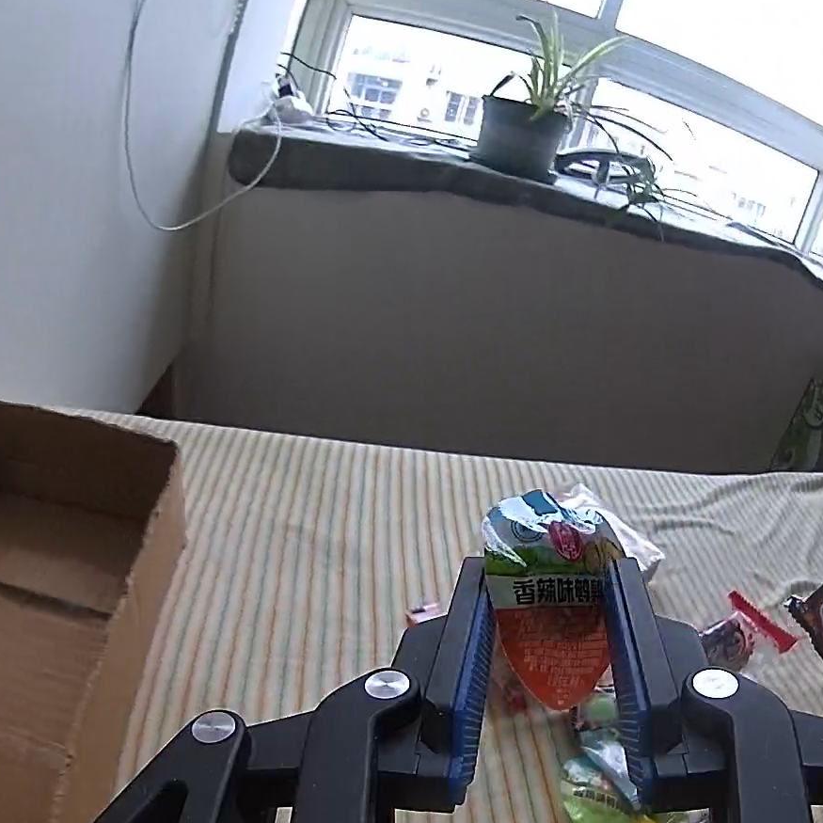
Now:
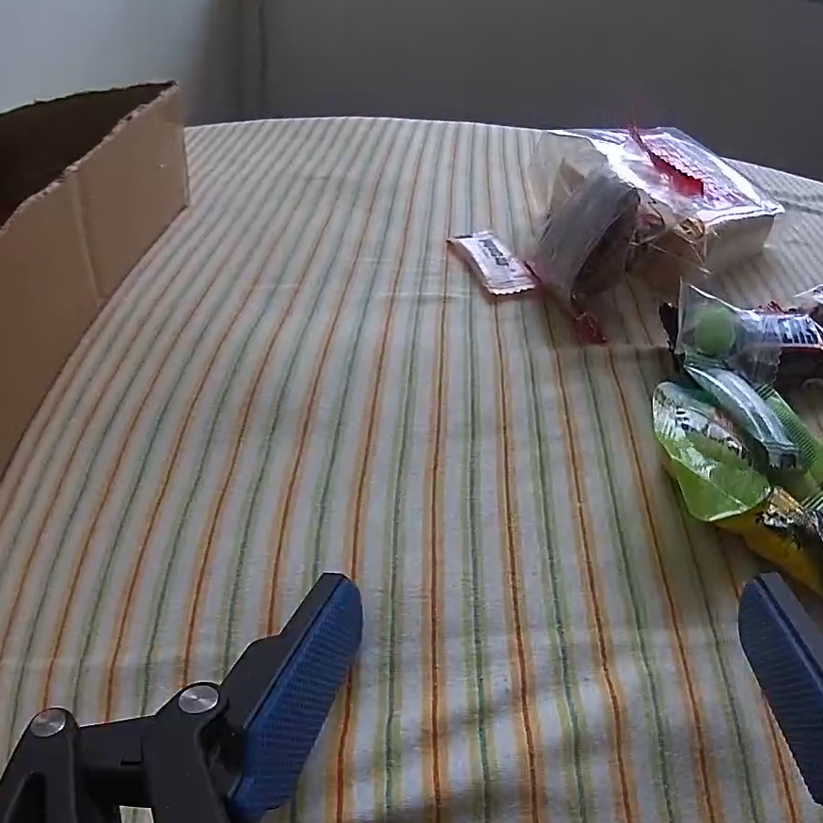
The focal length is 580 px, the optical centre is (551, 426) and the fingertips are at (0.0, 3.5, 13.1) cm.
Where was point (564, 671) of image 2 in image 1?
out of view
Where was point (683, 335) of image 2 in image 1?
[581, 713]
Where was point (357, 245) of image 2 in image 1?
[339, 621]
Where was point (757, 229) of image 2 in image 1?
[643, 577]
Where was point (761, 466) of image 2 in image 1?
[629, 811]
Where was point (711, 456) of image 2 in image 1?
[597, 812]
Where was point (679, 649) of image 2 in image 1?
out of view
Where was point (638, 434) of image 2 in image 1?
[552, 790]
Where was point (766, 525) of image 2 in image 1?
out of view
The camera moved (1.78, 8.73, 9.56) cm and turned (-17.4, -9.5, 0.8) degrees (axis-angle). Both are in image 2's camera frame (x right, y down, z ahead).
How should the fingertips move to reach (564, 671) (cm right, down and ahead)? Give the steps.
Match in image 1: out of view, so can't triangulate
Depth by eye ≈ 11.7 cm
Right of the camera ≈ 0.3 cm
Down from the camera ≈ 5.3 cm
From the fingertips = (right, down, depth) - fingertips = (0.3, 5.3, 11.7) - (0.0, 3.5, 13.1) = (0.3, 1.8, -1.4) cm
Would closing now pinch that exact spot? maybe
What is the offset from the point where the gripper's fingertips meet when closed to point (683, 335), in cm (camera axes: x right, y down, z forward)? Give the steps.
Match in image 1: (581, 713)
Lens distortion: too large to triangulate
Depth by eye ≈ 18.3 cm
Right of the camera ≈ 4.3 cm
Down from the camera ≈ -3.0 cm
From the fingertips = (right, down, depth) - fingertips = (4.3, -3.0, 18.3) - (0.0, 3.5, 13.1) = (4.3, -6.5, 5.2) cm
Would closing now pinch that exact spot? no
